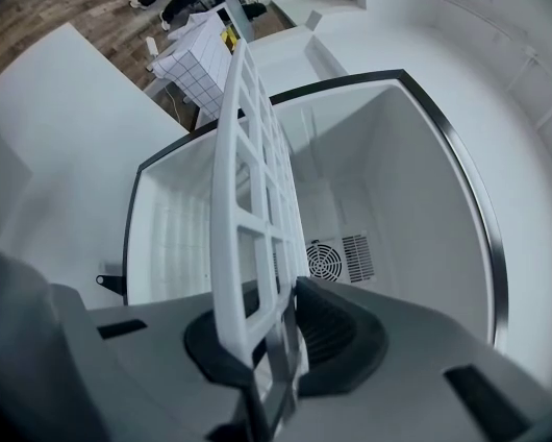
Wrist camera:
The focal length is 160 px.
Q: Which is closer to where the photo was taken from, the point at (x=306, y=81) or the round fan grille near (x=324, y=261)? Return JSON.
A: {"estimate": "round fan grille near (x=324, y=261)"}
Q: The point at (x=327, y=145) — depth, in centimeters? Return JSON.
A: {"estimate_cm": 21.5}
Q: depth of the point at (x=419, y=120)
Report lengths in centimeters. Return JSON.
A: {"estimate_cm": 10.0}
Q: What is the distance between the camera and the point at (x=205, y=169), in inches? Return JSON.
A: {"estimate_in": 9.7}
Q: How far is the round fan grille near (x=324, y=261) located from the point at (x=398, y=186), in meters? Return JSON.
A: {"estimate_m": 0.186}
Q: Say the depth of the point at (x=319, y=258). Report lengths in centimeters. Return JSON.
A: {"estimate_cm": 29.8}
